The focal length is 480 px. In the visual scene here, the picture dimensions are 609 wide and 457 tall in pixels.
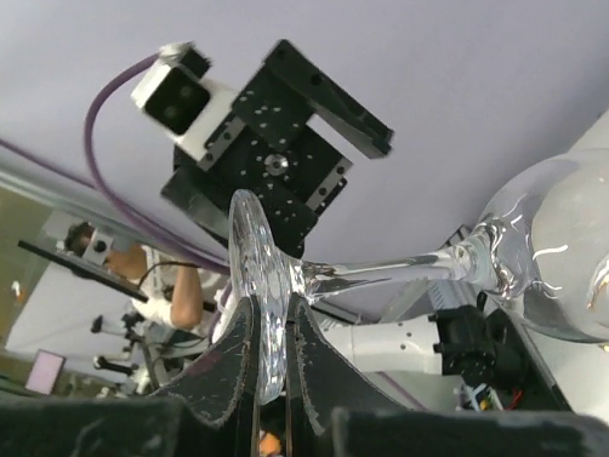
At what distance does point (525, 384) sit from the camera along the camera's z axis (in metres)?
0.645

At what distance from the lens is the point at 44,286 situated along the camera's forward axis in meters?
3.514

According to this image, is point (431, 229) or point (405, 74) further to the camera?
point (431, 229)

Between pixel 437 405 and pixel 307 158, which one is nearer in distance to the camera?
pixel 307 158

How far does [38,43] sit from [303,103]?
1.771 feet

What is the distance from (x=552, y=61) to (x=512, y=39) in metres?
0.077

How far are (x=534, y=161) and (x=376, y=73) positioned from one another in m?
0.329

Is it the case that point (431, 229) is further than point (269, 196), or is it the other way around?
point (431, 229)

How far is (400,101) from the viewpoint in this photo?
76.2cm

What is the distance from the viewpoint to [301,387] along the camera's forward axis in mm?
79

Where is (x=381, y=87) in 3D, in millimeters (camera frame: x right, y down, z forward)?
(119, -218, 747)

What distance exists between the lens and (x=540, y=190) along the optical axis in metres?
0.174

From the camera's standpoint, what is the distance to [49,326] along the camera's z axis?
345.0cm

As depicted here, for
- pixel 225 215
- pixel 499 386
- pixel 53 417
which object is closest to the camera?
pixel 53 417

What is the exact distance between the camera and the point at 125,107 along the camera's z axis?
0.729m

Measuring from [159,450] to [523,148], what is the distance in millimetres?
889

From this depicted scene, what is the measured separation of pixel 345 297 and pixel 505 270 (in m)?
0.824

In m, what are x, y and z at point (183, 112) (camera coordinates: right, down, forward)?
(-0.086, -0.083, 0.339)

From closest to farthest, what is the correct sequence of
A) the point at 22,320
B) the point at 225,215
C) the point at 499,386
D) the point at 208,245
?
1. the point at 225,215
2. the point at 499,386
3. the point at 208,245
4. the point at 22,320

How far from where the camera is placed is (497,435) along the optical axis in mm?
33

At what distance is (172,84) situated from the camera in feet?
1.073

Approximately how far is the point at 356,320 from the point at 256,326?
0.912 m

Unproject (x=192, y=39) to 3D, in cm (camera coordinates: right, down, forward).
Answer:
(-16.1, -27.0, 67.9)
